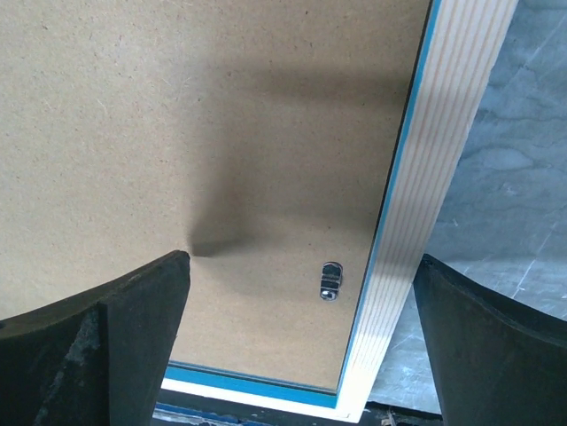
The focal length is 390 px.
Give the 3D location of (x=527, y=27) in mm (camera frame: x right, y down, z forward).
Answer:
(61, -46, 90)

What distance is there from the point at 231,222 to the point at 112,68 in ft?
0.213

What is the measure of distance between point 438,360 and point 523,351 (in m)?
0.051

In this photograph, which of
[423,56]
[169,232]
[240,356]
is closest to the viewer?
[423,56]

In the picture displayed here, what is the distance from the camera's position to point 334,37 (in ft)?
0.329

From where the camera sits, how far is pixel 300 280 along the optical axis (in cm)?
16.6

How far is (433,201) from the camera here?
4.51 inches

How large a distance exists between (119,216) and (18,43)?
0.067 meters

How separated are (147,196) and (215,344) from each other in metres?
0.100

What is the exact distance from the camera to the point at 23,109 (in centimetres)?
13.6

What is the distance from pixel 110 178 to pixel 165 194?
2.1 centimetres

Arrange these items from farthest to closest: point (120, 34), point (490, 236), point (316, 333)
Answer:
point (316, 333) → point (490, 236) → point (120, 34)

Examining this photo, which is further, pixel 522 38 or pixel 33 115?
pixel 33 115

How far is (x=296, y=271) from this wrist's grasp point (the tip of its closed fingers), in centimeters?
1.5

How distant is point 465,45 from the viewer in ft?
0.283

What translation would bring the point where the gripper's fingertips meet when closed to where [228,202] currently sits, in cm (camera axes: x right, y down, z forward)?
(-2.7, -2.2, -0.4)

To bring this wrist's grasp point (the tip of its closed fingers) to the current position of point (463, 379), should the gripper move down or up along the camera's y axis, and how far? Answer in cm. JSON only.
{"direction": "down", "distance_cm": 2.5}

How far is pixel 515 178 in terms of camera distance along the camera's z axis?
0.119 metres

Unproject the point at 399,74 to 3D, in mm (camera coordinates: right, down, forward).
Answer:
(32, -38, 103)

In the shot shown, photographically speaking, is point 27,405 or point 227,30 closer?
point 27,405

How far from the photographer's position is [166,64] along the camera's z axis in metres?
0.115

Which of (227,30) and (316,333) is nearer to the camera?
(227,30)

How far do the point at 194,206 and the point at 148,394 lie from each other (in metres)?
0.065

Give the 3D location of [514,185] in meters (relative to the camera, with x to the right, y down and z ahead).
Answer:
(0.076, -0.009, 0.120)

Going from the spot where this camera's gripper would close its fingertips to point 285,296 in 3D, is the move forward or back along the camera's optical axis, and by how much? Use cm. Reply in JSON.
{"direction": "forward", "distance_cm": 2.6}

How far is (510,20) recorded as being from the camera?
82 mm

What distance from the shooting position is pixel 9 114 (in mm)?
138
